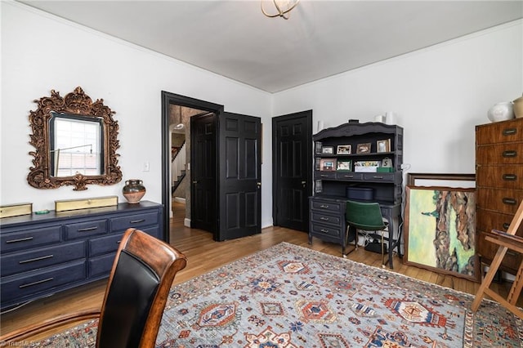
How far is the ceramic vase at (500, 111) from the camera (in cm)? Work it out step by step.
Opposite edges: (487, 113), (513, 113)
Physical span ≈ 26.1 cm
Apparent span = 513 − 487 = 26 px
Focal length ≈ 240 px
Distance = focal length × physical span ÷ apparent span = 240 × 26.1 ÷ 26 = 240.9 cm
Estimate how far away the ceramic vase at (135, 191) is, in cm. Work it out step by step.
Opposite edges: (134, 179), (134, 203)
Physical span ≈ 29.9 cm
Apparent span = 203 − 179 = 24 px
Distance = focal length × physical span ÷ apparent span = 240 × 29.9 ÷ 24 = 299.0 cm
